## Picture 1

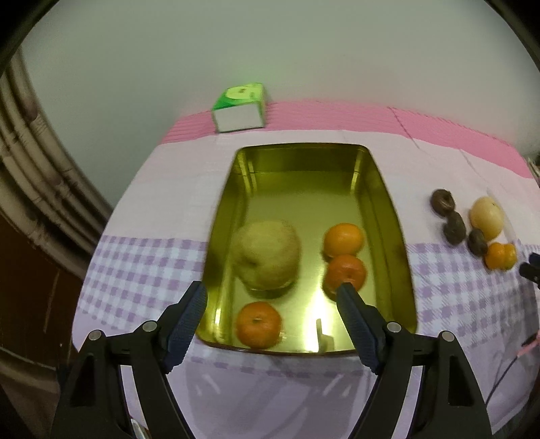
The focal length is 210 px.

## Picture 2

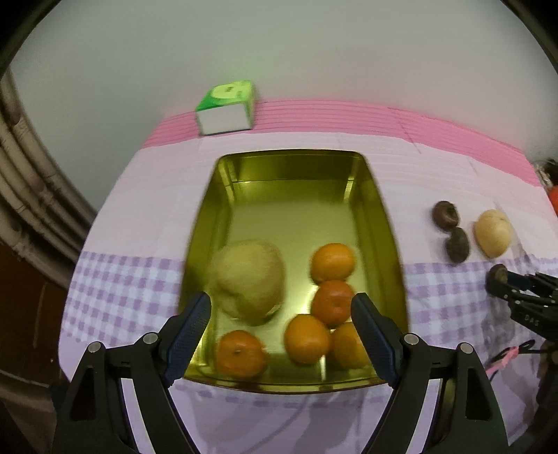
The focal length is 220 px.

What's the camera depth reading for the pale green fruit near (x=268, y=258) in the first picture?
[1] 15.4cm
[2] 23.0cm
1

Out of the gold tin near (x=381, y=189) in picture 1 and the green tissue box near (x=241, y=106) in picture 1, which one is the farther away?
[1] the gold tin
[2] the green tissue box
2

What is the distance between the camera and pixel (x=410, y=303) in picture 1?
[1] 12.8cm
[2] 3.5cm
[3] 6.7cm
1

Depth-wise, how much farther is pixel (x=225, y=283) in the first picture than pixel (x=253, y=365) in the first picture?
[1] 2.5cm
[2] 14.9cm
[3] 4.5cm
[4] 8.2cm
3

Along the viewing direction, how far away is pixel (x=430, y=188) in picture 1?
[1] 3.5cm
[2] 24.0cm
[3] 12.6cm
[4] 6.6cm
2

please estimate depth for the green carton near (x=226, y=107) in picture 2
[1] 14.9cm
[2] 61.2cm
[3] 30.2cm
3

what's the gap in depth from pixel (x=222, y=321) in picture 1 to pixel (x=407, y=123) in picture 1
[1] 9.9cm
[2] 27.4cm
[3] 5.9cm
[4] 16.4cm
4

